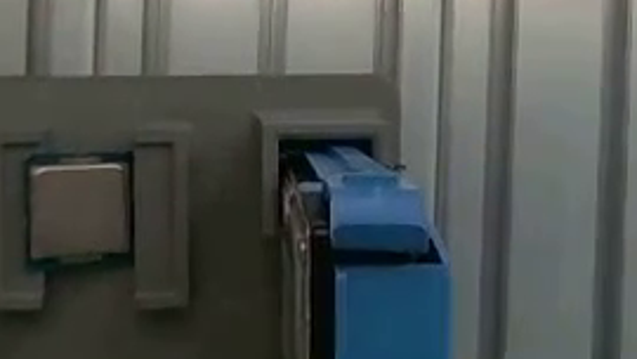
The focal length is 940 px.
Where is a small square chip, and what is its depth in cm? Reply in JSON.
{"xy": [76, 206], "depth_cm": 30.1}
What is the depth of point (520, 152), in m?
0.324
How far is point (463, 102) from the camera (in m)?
0.324
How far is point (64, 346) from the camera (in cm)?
30.9
